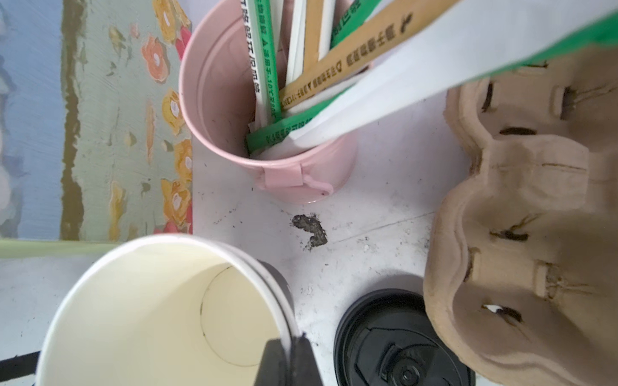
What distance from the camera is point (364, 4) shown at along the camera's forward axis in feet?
0.394

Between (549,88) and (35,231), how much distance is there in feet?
1.004

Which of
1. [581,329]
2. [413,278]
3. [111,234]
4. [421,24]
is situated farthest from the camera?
[413,278]

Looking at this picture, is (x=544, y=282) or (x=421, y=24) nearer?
(x=421, y=24)

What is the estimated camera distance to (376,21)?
95mm

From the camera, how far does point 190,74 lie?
143 mm

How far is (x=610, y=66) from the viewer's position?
183 mm

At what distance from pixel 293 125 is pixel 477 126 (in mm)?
108

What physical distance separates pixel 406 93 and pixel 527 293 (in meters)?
0.183

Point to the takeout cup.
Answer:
(155, 341)

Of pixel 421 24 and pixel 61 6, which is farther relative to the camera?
pixel 61 6

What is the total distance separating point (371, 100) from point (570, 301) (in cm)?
18.3

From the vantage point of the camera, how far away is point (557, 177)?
0.163 metres

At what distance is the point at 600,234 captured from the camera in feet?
0.551

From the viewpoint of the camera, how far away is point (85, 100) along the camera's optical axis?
140 mm

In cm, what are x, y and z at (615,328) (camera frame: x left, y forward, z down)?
(-15.4, 15.9, 6.4)

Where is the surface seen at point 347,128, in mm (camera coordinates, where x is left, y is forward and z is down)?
(-13, 104, -22)

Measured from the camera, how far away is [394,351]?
0.620 feet
